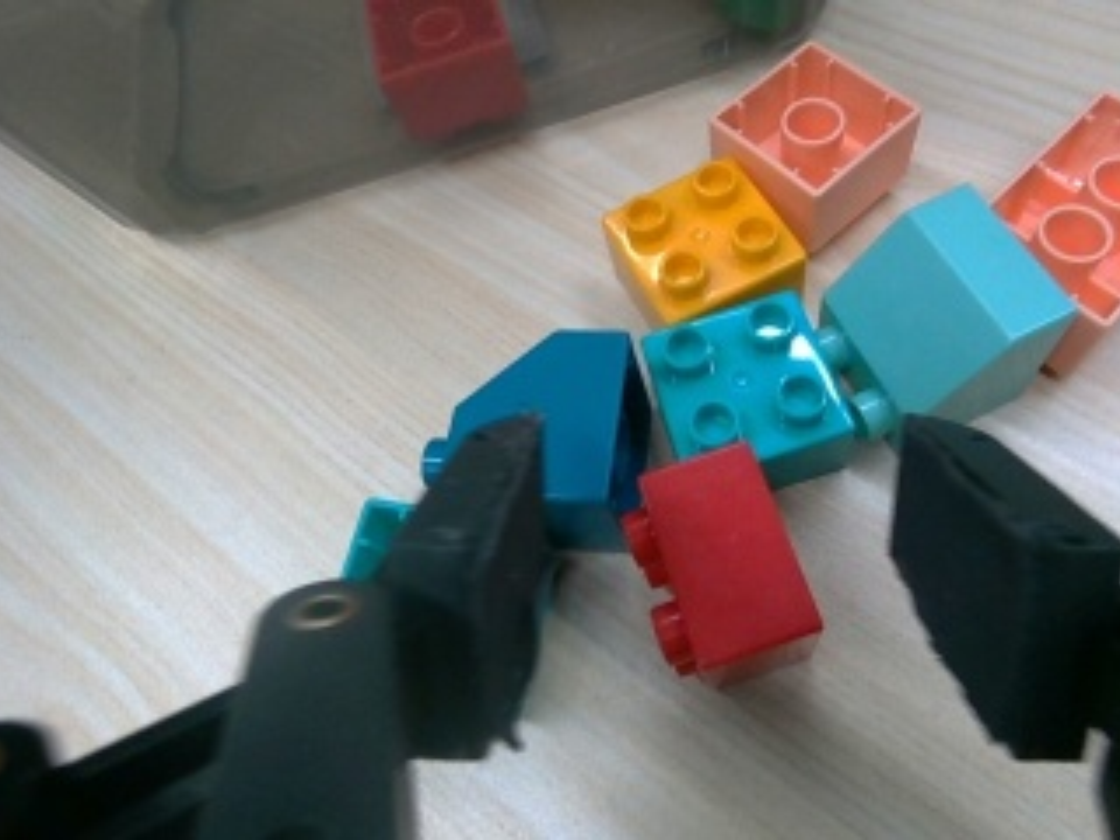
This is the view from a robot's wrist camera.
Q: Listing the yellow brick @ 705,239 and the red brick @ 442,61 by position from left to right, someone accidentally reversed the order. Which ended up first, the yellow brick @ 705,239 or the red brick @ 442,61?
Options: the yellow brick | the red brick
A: the yellow brick
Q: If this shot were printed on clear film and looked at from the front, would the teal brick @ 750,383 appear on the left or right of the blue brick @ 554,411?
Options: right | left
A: right
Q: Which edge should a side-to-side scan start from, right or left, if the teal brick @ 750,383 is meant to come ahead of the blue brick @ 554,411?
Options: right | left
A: right
